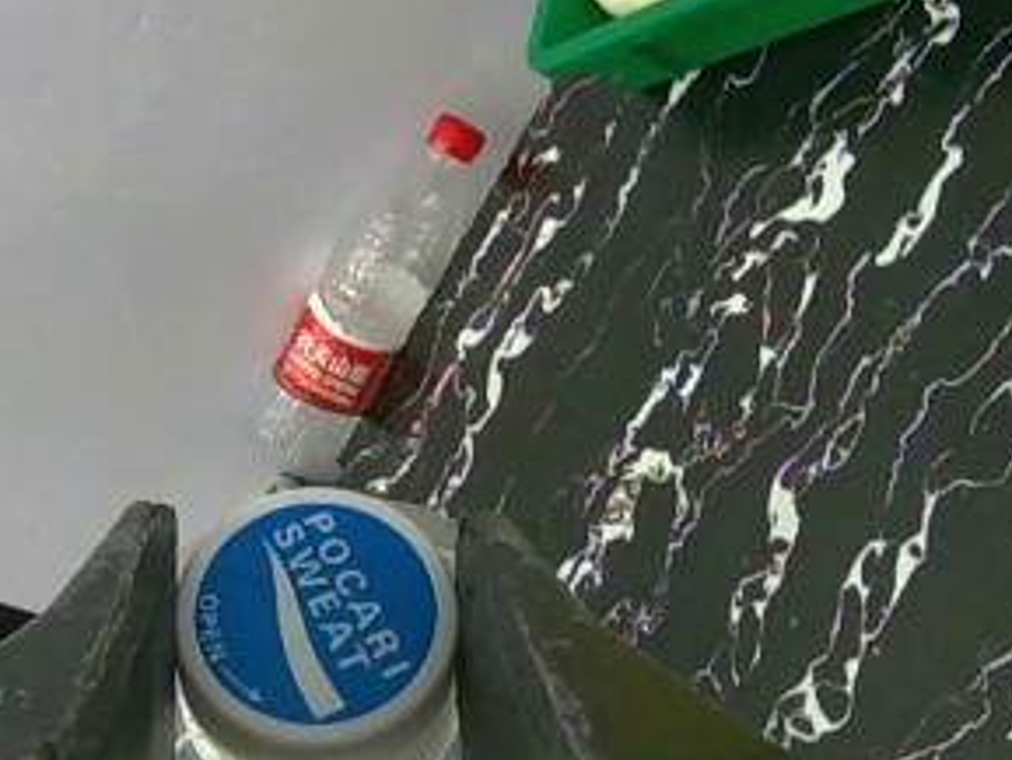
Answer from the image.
(1) Is the bottle @ (x=383, y=271) less than 0.11 m wide from edge to edge?
Solution: yes
(2) Looking through the camera, how would the red cap @ (x=453, y=138) have to move, left/right, up/down and forward/back, to end up at the bottle @ (x=383, y=271)? I need it in m. Use signs: + is left and down and forward.
Solution: 0.039, 0.074, 0.031
